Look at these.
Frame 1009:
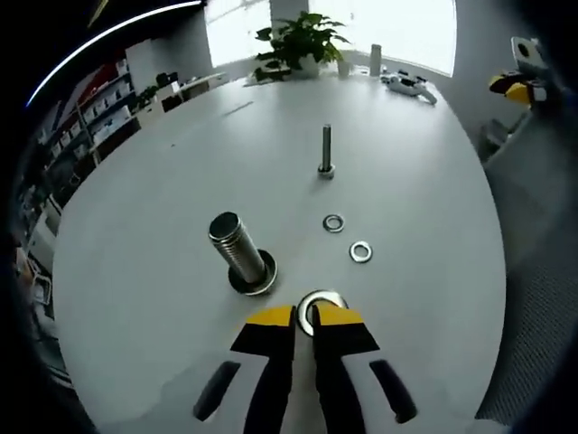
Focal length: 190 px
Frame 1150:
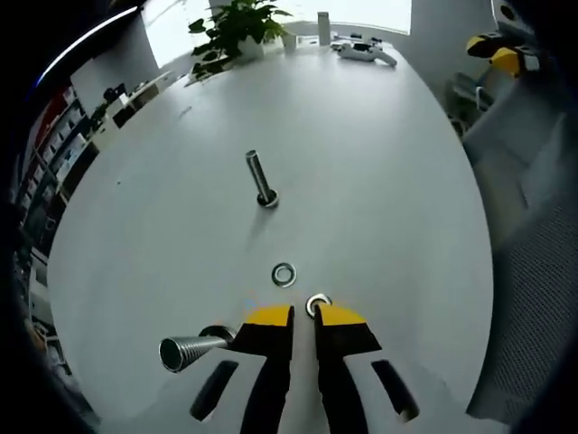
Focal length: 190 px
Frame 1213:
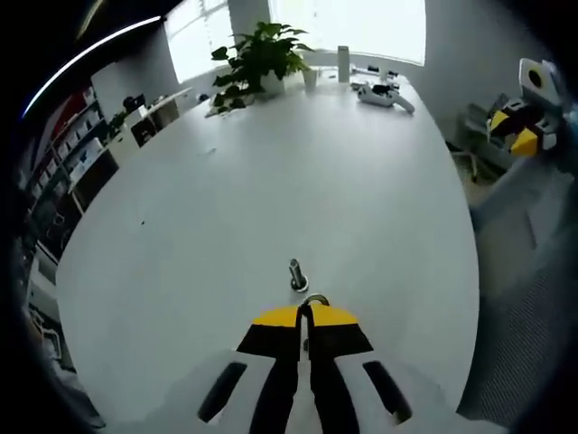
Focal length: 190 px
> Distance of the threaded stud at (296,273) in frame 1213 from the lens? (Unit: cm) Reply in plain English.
The threaded stud at (296,273) in frame 1213 sits about 17.2 cm away.
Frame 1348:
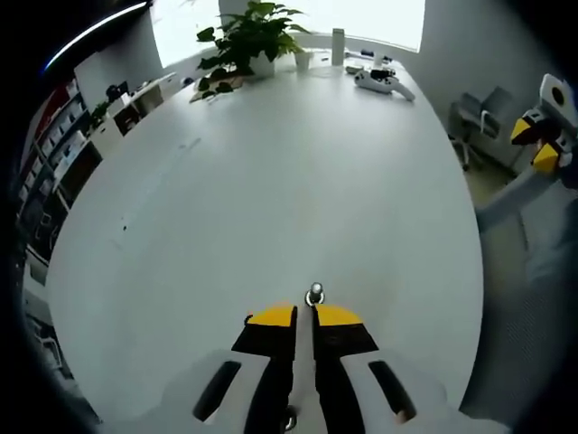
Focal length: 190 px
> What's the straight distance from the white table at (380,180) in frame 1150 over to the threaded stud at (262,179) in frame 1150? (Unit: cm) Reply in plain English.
11.9 cm
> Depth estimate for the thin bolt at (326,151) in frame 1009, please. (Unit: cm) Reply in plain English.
I'd say 18.5 cm.
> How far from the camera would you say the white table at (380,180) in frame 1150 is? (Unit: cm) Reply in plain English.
Depth: 18.2 cm.
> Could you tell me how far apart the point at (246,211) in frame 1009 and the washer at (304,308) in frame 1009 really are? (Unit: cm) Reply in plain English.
Around 11.0 cm.
